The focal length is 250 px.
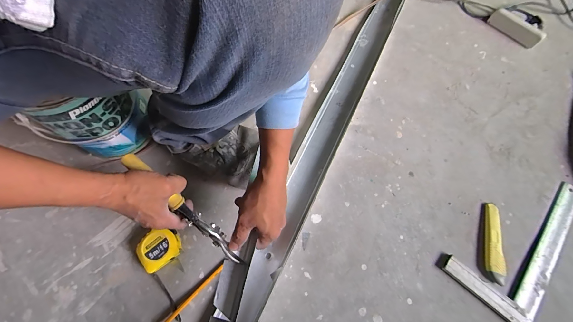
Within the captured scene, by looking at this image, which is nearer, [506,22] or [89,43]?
[89,43]

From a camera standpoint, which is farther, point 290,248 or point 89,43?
point 290,248

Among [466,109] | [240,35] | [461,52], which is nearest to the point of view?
[240,35]

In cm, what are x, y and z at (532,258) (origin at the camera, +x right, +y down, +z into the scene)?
(48.9, 19.5, 49.1)

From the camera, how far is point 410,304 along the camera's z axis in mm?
460

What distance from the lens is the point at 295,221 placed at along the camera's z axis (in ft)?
1.716

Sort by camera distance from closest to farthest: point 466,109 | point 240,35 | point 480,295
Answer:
point 240,35 < point 480,295 < point 466,109

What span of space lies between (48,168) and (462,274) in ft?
2.159

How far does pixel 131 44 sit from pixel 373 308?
1.725 ft

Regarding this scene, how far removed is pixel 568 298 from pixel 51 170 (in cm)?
85.9

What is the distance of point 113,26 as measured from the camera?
127 millimetres

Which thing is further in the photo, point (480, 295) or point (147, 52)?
point (480, 295)

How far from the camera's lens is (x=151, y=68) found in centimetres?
14.4

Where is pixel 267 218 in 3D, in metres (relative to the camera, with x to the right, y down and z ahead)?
(-0.028, 0.085, 0.364)

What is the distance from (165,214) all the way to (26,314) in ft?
1.144

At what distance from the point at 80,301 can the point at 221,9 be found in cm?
57.8

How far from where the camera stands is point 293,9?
0.123 metres

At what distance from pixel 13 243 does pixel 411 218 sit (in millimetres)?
796

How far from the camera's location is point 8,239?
0.482 m

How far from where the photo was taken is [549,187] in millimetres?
555

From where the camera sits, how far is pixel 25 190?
249 millimetres

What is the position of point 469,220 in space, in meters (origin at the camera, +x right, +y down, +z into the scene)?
(0.388, 0.126, 0.522)

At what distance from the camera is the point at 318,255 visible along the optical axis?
48.9cm
